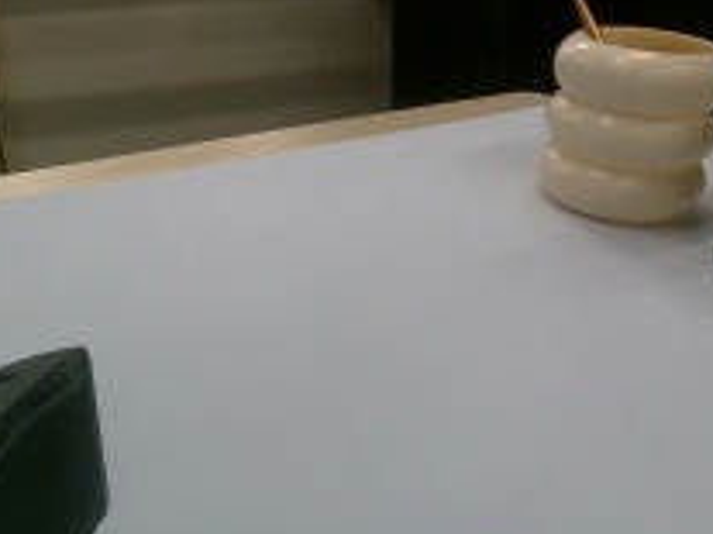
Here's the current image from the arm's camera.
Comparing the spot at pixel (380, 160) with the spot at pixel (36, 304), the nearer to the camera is the spot at pixel (36, 304).
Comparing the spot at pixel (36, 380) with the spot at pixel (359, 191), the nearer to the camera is the spot at pixel (36, 380).
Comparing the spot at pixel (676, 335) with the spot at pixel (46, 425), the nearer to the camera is the spot at pixel (46, 425).
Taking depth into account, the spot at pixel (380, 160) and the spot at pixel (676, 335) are 25.7 centimeters apart.
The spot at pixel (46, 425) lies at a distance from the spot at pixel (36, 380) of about 0.5 centimeters.
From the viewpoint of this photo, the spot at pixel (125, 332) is 32.1 centimeters away.
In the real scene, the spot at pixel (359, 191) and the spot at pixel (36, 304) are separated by 21.0 centimeters, point to point.
